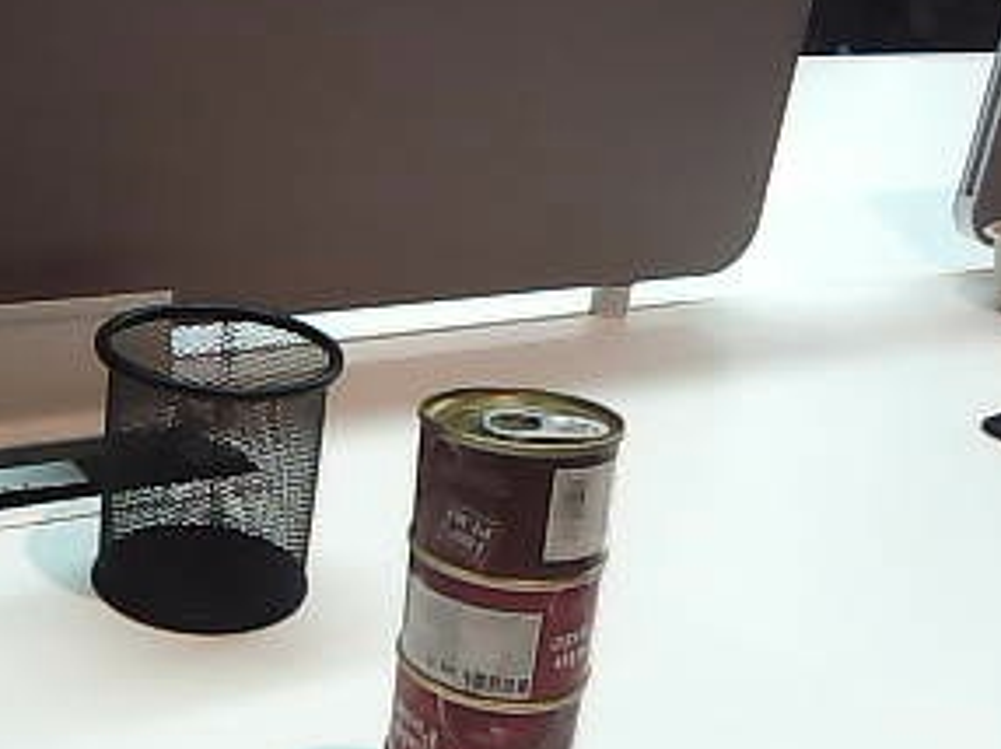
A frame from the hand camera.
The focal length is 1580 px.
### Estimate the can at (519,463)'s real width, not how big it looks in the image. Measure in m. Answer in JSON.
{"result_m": 0.049}

